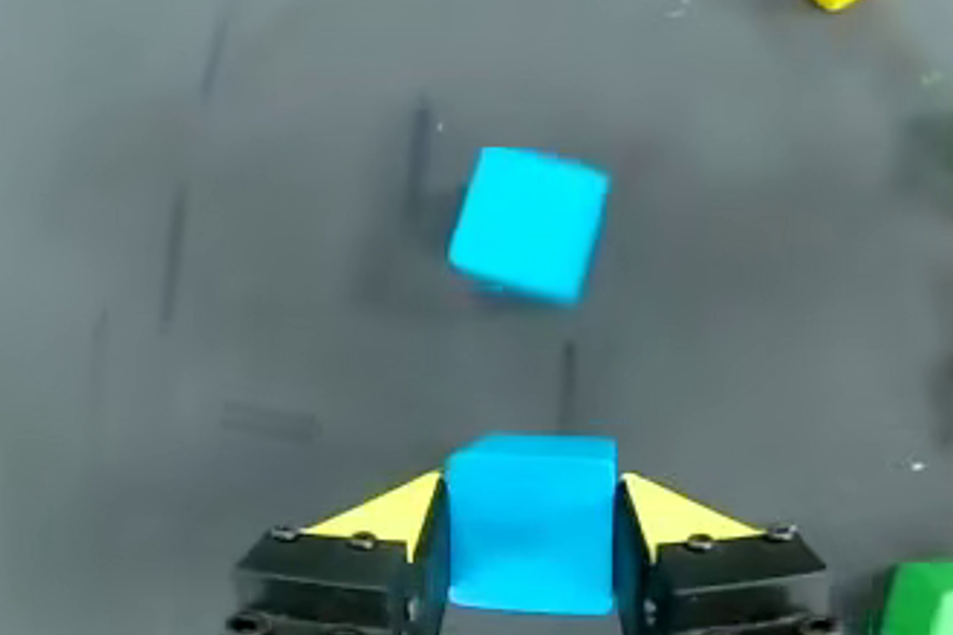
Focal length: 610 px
In a mirror-image copy of the picture, is the green cube at pixel (948,607) farther left than the blue cube at pixel (532,212)? Format: JSON -> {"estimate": "yes"}
If a zoomed-in crop is centered on the blue cube at pixel (532,212) and I want it on the green cube at pixel (948,607) instead, which way do I slide the crop, left or right? Format: JSON -> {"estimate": "right"}
If pixels are streamed from the bottom row upward, does the green cube at pixel (948,607) arrive after the blue cube at pixel (532,212)? Format: JSON -> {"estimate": "no"}
